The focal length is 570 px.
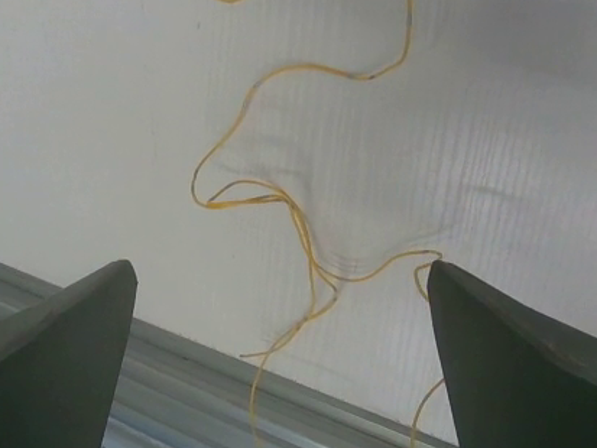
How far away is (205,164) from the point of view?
0.308 meters

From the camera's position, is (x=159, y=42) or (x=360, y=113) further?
(x=159, y=42)

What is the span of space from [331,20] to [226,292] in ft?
0.556

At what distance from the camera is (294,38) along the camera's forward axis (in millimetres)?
261

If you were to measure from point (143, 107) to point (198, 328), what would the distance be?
0.143 metres

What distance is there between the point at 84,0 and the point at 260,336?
216mm

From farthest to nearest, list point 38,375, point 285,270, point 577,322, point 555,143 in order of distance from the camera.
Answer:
1. point 285,270
2. point 577,322
3. point 555,143
4. point 38,375

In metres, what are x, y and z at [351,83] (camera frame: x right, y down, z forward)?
(0.025, -0.066, 0.259)

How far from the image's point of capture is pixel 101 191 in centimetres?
34.7

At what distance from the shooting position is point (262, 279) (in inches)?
12.76

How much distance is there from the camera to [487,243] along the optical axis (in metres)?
0.264

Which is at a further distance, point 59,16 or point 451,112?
point 59,16

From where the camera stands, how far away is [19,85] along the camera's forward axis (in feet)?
1.116

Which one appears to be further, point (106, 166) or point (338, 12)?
point (106, 166)

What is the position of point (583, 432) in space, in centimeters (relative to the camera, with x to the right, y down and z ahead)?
(3.7, 2.7, 7.4)

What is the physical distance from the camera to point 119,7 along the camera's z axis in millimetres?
292

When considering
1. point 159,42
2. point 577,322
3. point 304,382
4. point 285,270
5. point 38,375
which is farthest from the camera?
point 304,382

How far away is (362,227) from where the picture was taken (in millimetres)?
286

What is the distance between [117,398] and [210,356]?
0.104m

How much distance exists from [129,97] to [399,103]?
0.503ft

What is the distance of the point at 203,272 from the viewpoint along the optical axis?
0.340 meters

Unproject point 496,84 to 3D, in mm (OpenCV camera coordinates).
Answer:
(83, -59, 235)

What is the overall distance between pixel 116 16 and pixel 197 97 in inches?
2.46
